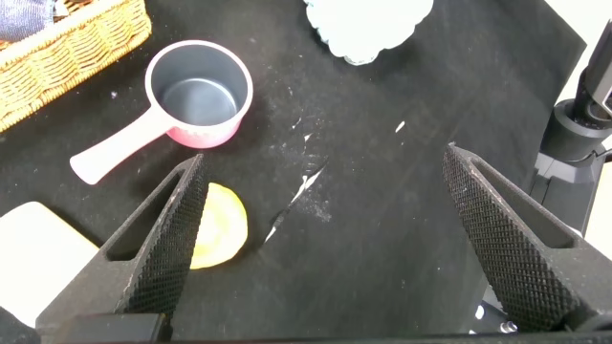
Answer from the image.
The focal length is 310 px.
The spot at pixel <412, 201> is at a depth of 0.37 meters.
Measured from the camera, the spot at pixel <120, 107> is 0.29 meters away.
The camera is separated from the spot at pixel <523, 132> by 0.47 meters.
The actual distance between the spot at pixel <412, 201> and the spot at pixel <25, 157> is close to 0.38 meters.
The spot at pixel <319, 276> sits 0.30 meters from the camera.
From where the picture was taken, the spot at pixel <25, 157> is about 0.25 meters away.
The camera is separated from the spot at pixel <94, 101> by 0.28 meters.
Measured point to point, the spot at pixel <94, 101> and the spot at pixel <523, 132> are 0.57 meters apart.
